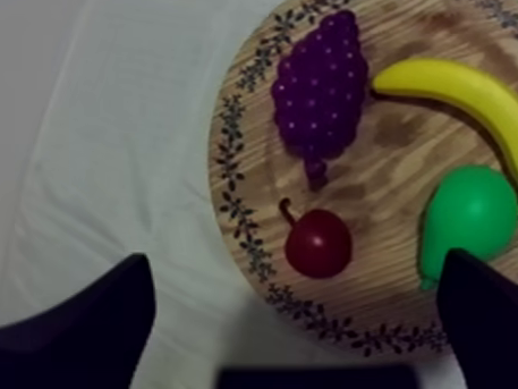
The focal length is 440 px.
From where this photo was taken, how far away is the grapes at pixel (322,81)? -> 0.308 m
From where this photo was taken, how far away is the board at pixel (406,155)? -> 0.336 m
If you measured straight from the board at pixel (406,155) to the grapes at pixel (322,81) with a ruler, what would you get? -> 0.090 m
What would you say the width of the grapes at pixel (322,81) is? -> 0.068 m
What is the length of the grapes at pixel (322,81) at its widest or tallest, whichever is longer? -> 0.127 m
